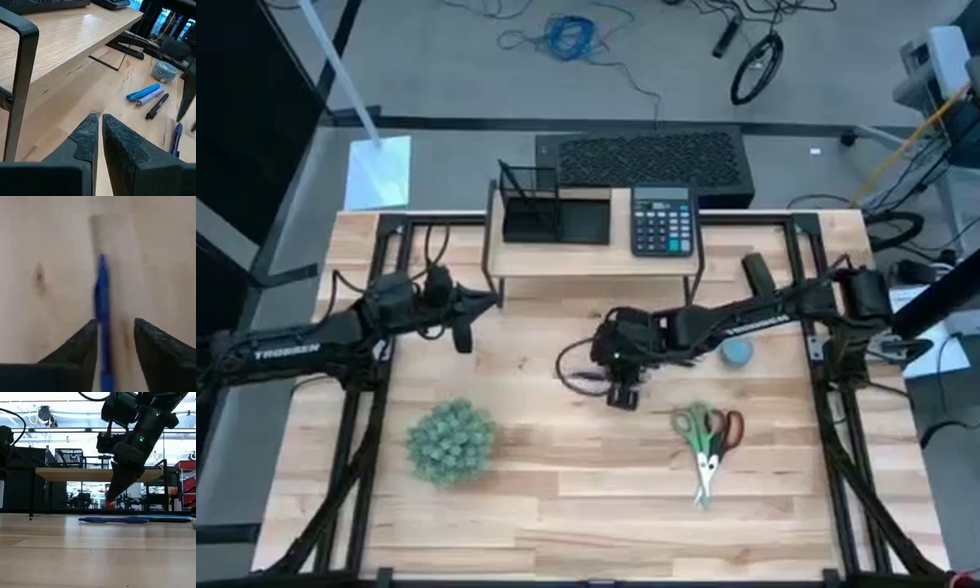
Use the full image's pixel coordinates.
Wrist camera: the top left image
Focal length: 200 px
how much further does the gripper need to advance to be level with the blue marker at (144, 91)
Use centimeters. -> About 30.2 centimeters.
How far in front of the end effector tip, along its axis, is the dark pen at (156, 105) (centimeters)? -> About 27.0 centimeters.
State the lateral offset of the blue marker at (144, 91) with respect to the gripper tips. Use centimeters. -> Right 12.0 centimeters.
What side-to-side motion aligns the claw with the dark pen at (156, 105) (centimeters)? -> Right 13.9 centimeters.
